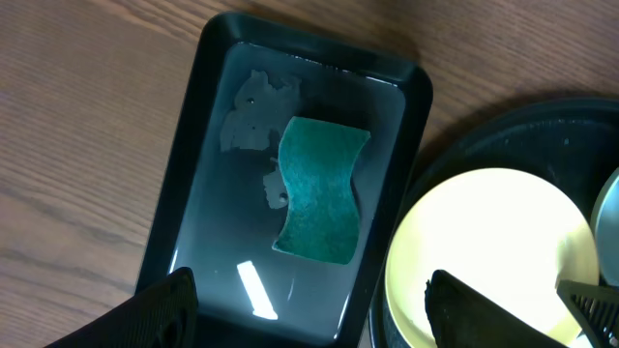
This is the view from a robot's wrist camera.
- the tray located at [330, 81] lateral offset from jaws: 1.7 cm to the right
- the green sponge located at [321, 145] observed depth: 25.3 cm
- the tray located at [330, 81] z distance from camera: 28.0 cm
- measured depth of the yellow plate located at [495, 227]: 28.5 cm
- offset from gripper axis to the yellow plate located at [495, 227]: 16.9 cm to the right, 9.7 cm down
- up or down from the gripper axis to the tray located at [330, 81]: up
